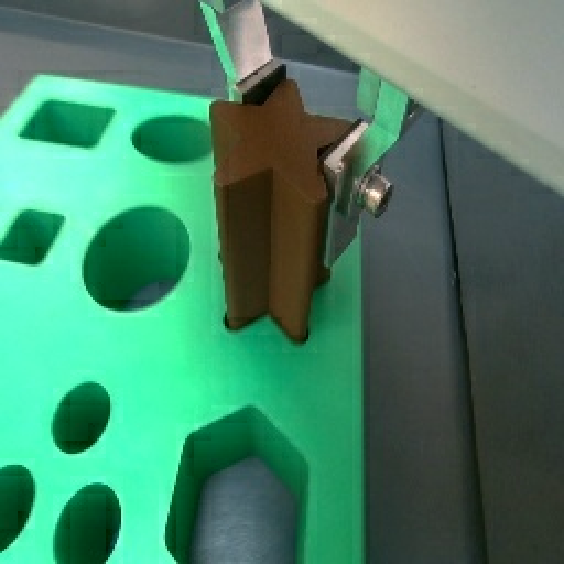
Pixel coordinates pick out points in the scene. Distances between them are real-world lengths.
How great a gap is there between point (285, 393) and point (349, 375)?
27mm

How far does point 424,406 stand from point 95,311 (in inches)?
6.91

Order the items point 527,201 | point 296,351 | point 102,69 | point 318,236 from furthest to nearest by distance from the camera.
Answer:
point 102,69 → point 527,201 → point 296,351 → point 318,236

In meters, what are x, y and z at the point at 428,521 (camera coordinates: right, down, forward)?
(0.075, 0.089, 0.168)

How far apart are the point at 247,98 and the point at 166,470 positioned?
0.352 ft

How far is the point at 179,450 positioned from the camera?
12.6cm

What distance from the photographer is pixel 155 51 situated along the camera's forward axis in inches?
14.39

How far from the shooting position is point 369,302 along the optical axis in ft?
0.74

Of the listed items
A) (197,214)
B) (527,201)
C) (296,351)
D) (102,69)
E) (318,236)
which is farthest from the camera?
(102,69)

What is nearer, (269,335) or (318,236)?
(318,236)

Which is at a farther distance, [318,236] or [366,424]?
[366,424]

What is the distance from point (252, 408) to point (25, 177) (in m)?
0.16

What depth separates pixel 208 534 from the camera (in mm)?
148

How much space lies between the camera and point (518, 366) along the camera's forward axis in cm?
18.1

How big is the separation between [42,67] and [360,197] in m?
0.38

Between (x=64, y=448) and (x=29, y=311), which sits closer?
(x=64, y=448)

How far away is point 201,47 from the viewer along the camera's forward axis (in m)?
0.37

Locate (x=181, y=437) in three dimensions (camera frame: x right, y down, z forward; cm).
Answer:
(-3.5, 4.4, 12.8)

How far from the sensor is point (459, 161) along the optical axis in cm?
28.2

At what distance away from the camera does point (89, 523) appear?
0.12 metres

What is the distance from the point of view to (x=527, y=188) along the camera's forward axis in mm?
220

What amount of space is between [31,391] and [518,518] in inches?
8.40

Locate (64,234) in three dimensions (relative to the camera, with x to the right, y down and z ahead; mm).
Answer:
(-105, -18, 170)
